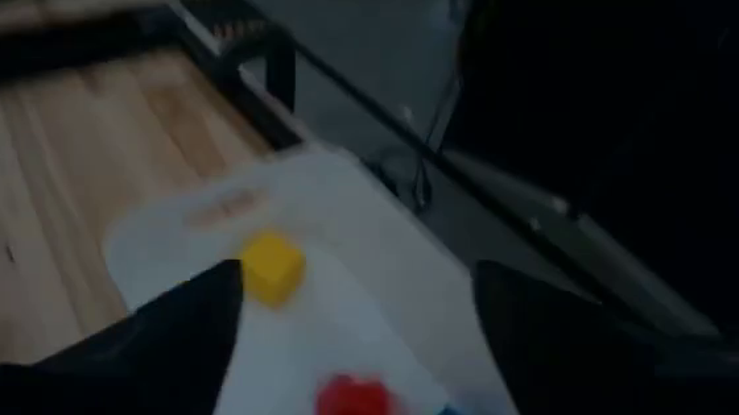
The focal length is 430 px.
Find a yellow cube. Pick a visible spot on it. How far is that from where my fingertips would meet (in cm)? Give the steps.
Where the fingertips would meet: pixel (362, 276), depth ≈ 10.9 cm
Yellow cube: pixel (271, 256), depth ≈ 25.2 cm
Forward = object depth - fingertip depth = 25.2 - 10.9 = 14.3 cm
Right of the fingertips ≈ -3.9 cm
Down from the fingertips ≈ 1.2 cm
Total distance = sqrt(forward^2 + right^2 + down^2) = sqrt(14.3^2 + (-3.9)^2 + 1.2^2) = 14.9 cm
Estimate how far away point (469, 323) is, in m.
0.202
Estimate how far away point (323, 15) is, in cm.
241.3
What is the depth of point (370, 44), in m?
2.237
